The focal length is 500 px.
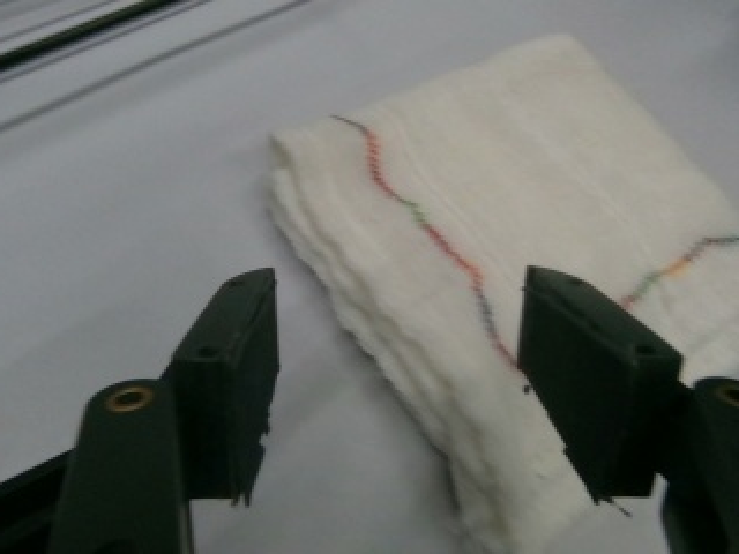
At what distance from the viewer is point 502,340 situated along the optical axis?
5.70 inches

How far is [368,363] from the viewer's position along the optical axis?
14.9 cm

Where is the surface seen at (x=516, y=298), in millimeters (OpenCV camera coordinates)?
(43, 6, 151)

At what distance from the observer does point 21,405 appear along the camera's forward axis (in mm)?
125

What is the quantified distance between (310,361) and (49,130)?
11.9 centimetres

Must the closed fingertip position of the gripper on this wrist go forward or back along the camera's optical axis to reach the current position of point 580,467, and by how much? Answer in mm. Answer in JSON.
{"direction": "back", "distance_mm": 32}

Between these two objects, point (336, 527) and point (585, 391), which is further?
point (336, 527)

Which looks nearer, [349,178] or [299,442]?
[299,442]

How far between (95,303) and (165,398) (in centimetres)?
9.3

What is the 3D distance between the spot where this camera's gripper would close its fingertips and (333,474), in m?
0.051

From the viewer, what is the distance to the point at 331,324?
15.2 cm

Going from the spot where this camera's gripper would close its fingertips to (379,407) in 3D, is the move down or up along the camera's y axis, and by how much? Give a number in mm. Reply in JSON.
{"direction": "down", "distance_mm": 30}

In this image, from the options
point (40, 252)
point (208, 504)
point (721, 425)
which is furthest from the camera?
point (40, 252)

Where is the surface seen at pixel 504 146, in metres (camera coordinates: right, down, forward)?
(0.047, -0.046, 0.177)

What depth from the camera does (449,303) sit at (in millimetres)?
148

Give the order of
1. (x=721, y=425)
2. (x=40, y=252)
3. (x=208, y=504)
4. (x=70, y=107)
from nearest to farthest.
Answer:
(x=721, y=425)
(x=208, y=504)
(x=40, y=252)
(x=70, y=107)

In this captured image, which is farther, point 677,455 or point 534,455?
point 534,455

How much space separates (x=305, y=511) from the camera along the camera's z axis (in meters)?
0.128

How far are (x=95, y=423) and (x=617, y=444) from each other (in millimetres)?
71

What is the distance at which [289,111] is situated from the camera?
7.39 inches

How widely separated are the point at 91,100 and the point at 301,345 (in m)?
0.117

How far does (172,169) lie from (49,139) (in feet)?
0.137

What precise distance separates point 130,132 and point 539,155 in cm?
14.3

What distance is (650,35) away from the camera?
0.835 ft

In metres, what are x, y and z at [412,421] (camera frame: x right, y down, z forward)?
(0.012, 0.041, 0.144)

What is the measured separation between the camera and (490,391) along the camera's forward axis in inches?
5.50

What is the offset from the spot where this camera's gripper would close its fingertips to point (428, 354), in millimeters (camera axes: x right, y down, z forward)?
(12, 14, 30)
